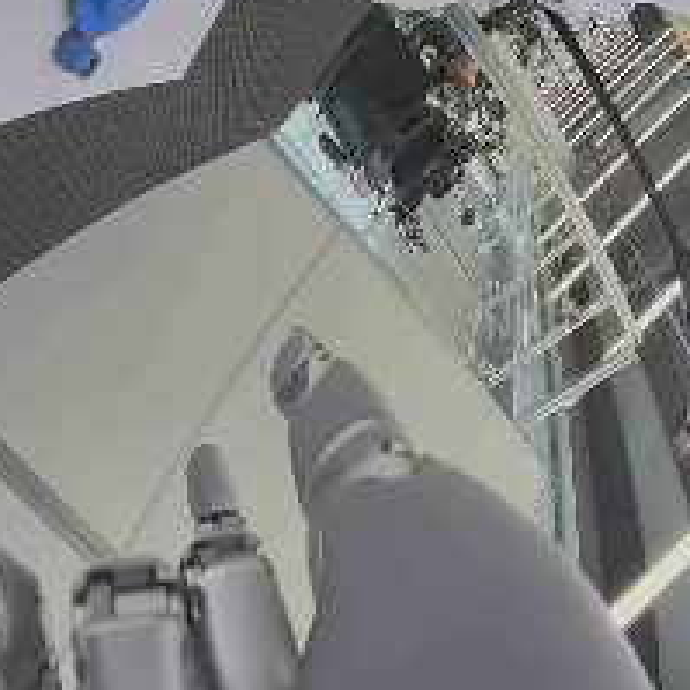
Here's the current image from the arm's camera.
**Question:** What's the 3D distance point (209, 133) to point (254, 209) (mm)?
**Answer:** 754 mm

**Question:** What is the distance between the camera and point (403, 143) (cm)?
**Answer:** 196.8 cm

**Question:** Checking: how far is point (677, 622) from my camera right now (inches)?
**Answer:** 73.3 in

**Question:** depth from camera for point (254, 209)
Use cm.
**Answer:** 128.5 cm

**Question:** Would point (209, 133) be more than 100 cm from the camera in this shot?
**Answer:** no

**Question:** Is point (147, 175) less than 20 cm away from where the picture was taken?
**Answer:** no

